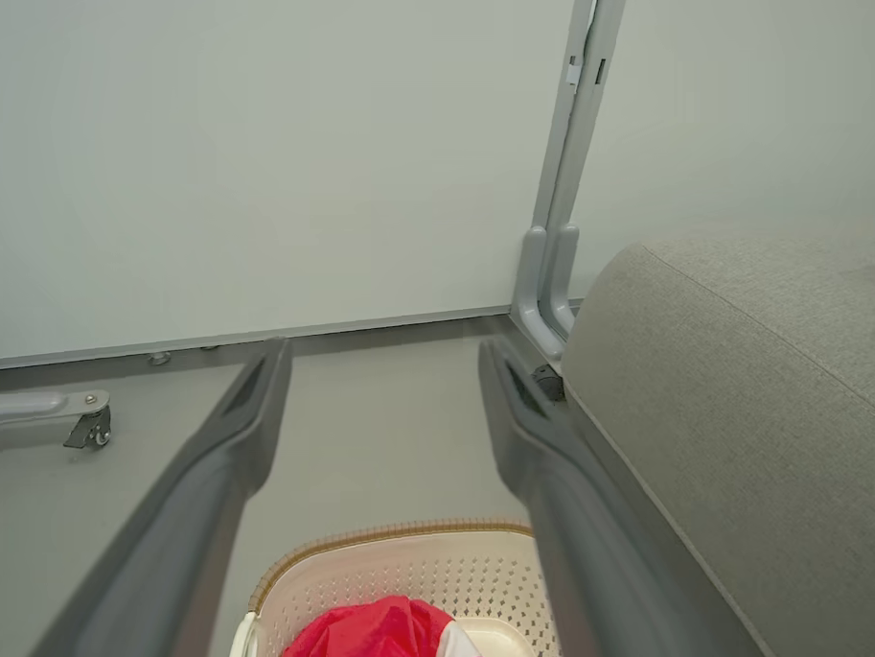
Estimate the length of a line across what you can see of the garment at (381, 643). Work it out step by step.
Physical size ≈ 16.2 cm
Opposite edges: (292, 643), (472, 643)
Size in the image = 472 − 292 = 180 px
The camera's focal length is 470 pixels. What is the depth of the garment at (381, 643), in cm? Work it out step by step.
Distance = focal length × physical size ÷ size in the image = 470 × 16.2 ÷ 180 = 42.3 cm
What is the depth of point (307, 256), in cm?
75.3
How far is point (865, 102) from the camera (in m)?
0.816
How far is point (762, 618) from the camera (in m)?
0.381
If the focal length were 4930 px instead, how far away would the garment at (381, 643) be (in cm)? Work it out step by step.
Distance = focal length × physical size ÷ size in the image = 4930 × 16.2 ÷ 180 = 443.7 cm
